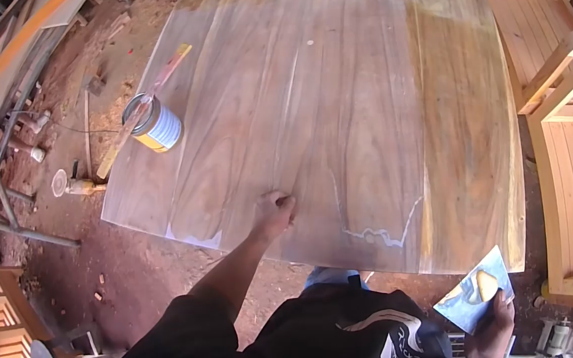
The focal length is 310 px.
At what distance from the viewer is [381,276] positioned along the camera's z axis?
4.086ft

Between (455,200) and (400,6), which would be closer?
(455,200)

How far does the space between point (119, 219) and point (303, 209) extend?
1.534 feet

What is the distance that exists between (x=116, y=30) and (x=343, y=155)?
2.534 m

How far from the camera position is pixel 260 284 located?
52.22 inches

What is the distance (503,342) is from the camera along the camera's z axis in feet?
0.997

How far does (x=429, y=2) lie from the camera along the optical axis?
0.682m

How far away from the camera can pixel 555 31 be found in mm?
938

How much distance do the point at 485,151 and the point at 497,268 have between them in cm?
32.4

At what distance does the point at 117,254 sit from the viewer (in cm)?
152.9

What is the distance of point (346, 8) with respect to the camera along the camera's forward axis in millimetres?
732

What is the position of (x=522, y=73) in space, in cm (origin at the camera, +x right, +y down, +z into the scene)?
(99.2, -42.2, 96.7)

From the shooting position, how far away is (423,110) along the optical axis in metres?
0.616

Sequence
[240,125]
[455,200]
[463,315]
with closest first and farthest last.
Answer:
1. [463,315]
2. [455,200]
3. [240,125]

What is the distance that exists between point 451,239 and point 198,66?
74.7cm

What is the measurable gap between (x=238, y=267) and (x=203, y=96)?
45.9 cm

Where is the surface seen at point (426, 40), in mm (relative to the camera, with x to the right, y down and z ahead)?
(346, -342, 658)

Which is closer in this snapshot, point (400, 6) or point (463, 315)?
point (463, 315)

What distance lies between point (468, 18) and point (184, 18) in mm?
854

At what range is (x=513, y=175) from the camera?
0.536 m

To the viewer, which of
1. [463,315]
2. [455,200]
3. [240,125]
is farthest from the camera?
[240,125]

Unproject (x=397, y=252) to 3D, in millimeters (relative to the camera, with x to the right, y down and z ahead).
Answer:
(210, 146, 558)
